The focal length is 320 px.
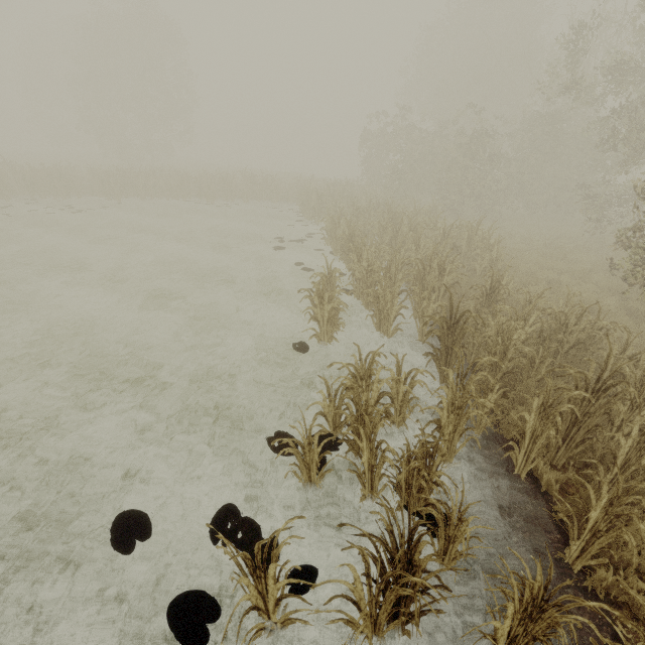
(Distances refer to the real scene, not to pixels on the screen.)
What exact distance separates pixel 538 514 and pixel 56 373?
895 cm

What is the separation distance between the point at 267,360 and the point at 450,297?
424cm

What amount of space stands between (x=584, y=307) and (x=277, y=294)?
790 centimetres

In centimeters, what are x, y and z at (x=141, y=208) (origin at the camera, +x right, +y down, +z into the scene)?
(-1127, -713, 2009)

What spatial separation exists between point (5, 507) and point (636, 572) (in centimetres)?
789

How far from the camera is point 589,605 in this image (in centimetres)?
217

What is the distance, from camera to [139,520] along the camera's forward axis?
3.83 metres

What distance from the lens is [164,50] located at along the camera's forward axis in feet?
95.5

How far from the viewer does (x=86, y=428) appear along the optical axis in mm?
5617

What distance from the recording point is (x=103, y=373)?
22.7ft

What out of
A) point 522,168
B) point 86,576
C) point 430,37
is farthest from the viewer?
point 430,37

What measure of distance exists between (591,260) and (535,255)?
266 cm

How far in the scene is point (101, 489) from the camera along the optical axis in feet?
15.4

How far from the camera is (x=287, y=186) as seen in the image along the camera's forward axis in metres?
25.0

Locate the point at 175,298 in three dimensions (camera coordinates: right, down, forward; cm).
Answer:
(-458, -74, 1008)

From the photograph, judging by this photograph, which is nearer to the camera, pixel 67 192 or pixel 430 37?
pixel 67 192

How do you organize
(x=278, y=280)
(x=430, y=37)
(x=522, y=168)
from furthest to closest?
(x=430, y=37) > (x=522, y=168) > (x=278, y=280)

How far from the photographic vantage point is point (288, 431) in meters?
5.64

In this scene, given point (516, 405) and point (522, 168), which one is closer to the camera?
point (516, 405)

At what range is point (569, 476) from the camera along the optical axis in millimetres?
4297
